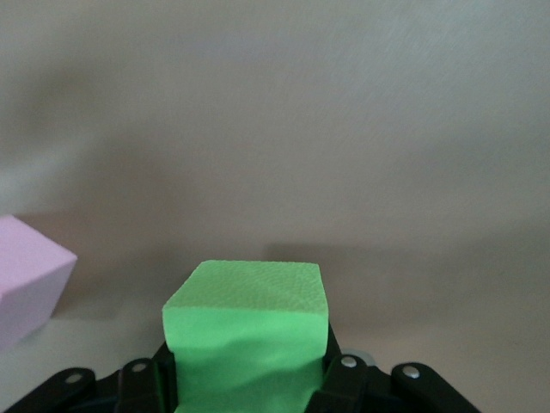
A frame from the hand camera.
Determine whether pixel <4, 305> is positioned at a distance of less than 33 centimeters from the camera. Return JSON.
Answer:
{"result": true}
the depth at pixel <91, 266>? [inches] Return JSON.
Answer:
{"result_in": 9.4}
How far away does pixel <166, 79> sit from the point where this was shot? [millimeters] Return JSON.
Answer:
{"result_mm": 211}
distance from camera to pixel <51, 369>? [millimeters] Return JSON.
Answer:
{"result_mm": 259}
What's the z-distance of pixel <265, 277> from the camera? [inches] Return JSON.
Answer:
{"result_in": 6.0}
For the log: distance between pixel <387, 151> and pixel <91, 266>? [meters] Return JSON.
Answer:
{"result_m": 0.218}
